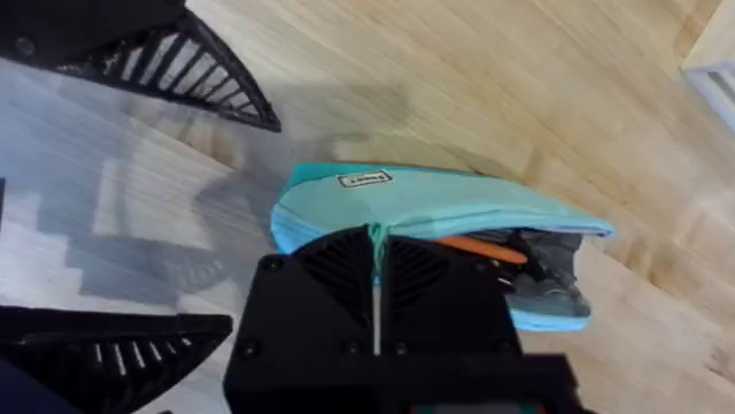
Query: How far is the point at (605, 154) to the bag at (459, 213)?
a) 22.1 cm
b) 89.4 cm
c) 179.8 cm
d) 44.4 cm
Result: a
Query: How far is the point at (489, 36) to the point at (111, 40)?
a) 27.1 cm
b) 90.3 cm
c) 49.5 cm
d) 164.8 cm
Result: a
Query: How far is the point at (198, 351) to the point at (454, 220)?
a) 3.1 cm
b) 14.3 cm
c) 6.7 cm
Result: b
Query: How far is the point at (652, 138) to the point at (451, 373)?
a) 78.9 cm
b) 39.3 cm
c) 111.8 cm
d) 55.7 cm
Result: b
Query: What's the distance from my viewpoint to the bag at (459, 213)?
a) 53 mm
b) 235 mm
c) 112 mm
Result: b
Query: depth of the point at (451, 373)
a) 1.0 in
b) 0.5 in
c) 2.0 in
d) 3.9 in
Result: d
